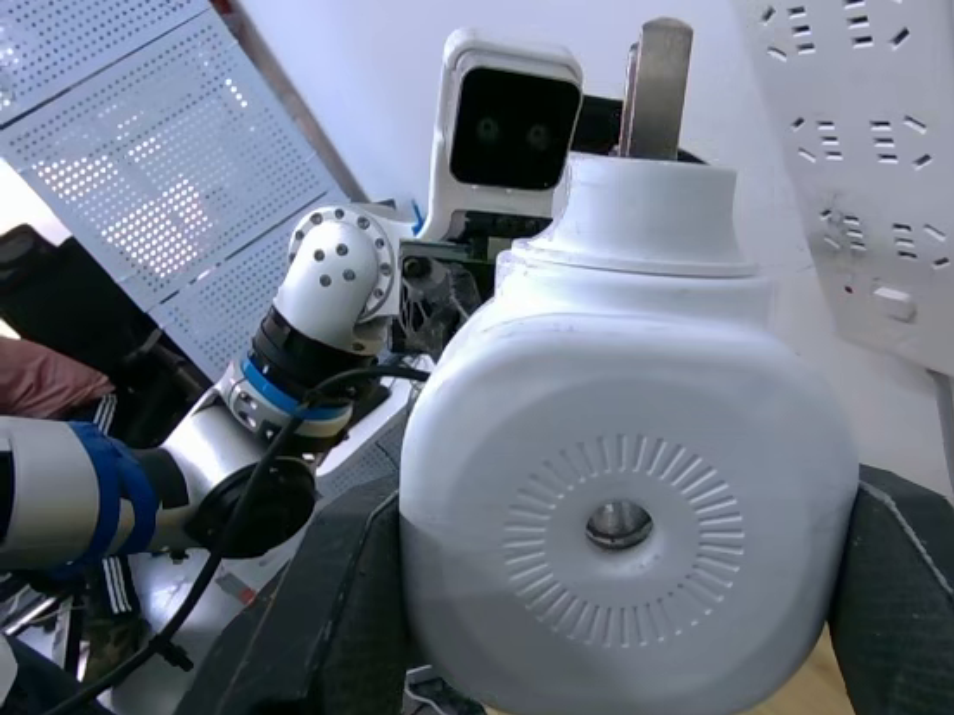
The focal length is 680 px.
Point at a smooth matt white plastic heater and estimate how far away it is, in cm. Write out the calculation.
Pixel: (628, 479)
Opposite edges: (410, 424), (856, 459)
Apparent size = √((856 - 410)² + (459 - 424)²) = 447 px
True size ≈ 5.5 cm
Distance from the camera = focal length × true size / apparent size = 680 × 5.5 / 447 = 8.4 cm
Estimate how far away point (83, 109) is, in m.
1.106
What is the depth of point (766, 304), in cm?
8.5
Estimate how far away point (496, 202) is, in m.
0.236
